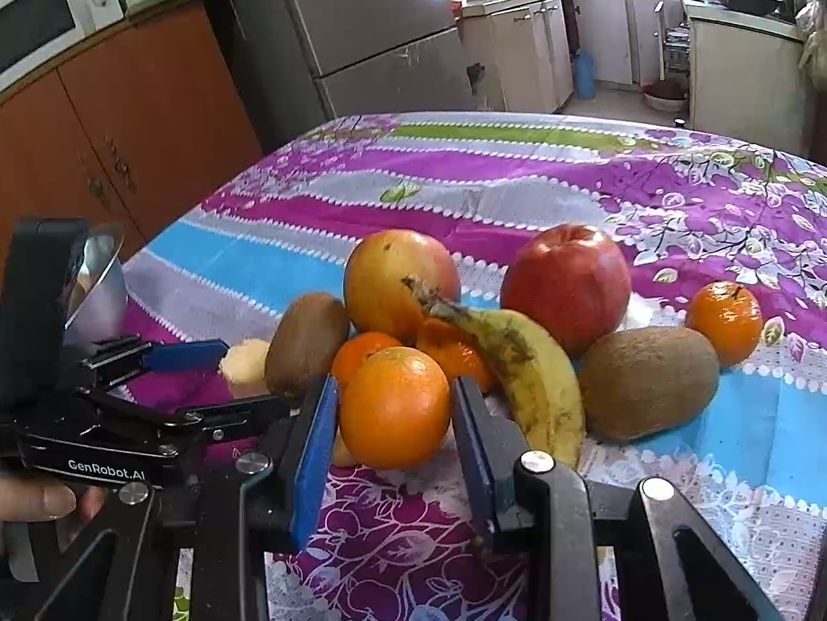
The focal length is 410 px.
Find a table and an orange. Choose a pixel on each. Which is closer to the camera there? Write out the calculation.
Table: at (631, 172), depth: about 32.9 cm
Orange: at (395, 407), depth: about 11.2 cm
Comparison: 11.2 < 32.9
Closer: orange
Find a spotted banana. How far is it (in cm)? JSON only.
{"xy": [531, 372], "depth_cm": 16.3}
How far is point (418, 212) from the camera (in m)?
0.361
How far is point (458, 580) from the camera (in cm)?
13.6
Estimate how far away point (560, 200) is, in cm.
32.0
